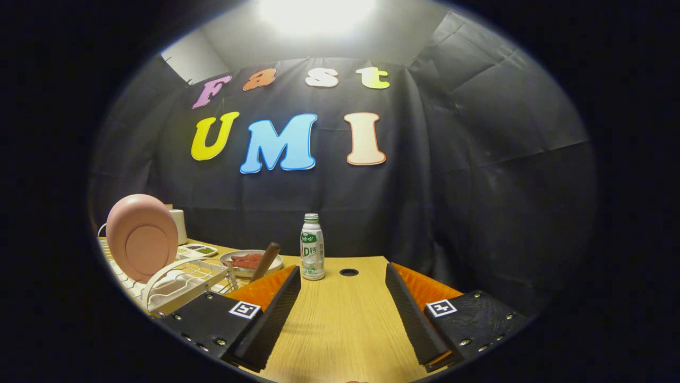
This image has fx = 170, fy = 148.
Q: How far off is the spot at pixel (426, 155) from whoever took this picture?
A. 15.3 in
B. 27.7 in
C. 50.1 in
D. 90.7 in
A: B. 27.7 in
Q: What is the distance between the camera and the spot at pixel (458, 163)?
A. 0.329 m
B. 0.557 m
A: B. 0.557 m
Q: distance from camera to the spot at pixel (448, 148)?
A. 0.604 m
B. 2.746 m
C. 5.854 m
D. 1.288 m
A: A. 0.604 m
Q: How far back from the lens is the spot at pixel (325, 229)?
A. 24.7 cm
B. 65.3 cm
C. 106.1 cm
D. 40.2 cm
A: B. 65.3 cm
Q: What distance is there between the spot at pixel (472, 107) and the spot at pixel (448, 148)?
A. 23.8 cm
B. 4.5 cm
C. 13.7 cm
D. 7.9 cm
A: A. 23.8 cm
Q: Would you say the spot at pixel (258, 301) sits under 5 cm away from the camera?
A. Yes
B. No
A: B. No
